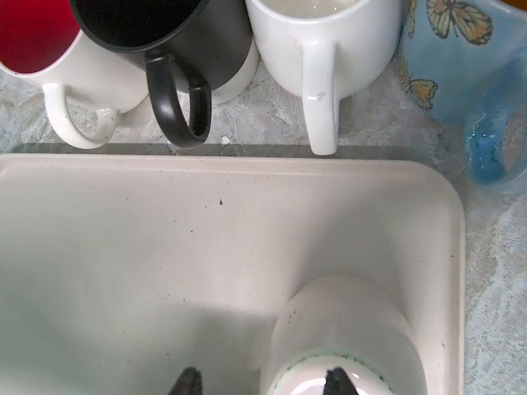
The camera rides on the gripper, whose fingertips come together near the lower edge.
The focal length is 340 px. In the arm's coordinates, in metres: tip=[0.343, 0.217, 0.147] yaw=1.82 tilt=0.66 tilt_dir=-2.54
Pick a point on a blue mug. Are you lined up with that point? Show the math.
Blue mug: at (492, 59)
Where the gripper would land if lowered vertically: (285, 343)
Offset right in the picture ≈ 0.083 m
Offset up in the picture ≈ 0.103 m
Picture right, in the arm's axes = (cos(yaw), sin(yaw)) = (cos(1.82), sin(1.82)) = (-0.247, 0.969)
Picture up, in the arm's axes = (-sin(yaw), cos(yaw)) = (-0.969, -0.247)
Move = offset right × picture right + offset up × picture up = 0.083 × (-0.247, 0.969) + 0.103 × (-0.969, -0.247) = (-0.120, 0.055) m
Goal = tip + move = (0.343, 0.217) + (-0.120, 0.055) = (0.223, 0.272) m
Length of the move = √((-0.120)² + 0.055²) = 0.132 m
Lined up (within 0.02 m)? 0.132 ≥ 0.02, so no
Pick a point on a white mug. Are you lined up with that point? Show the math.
White mug: at (38, 44)
Where the gripper would land if lowered vertically: (285, 343)
Offset right in the picture ≈ -0.181 m
Offset up in the picture ≈ 0.168 m
Picture right, in the arm's axes = (cos(yaw), sin(yaw)) = (cos(1.82), sin(1.82)) = (-0.247, 0.969)
Picture up, in the arm's axes = (-sin(yaw), cos(yaw)) = (-0.969, -0.247)
Move = offset right × picture right + offset up × picture up = -0.181 × (-0.247, 0.969) + 0.168 × (-0.969, -0.247) = (-0.118, -0.217) m
Goal = tip + move = (0.343, 0.217) + (-0.118, -0.217) = (0.225, 0.000) m
Length of the move = √((-0.118)² + (-0.217)²) = 0.247 m
Lined up (within 0.02 m)? 0.247 ≥ 0.02, so no
